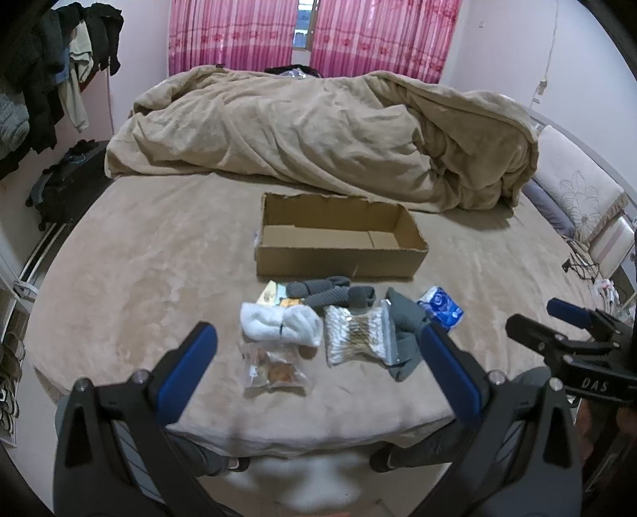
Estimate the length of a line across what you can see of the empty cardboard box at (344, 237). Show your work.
Actual span ≈ 27.1 cm
Endpoints: (258, 237), (423, 237)
Apparent span = 423 − 258 = 165 px
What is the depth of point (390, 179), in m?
0.506
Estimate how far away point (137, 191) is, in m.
0.452
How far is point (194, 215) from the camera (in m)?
0.420
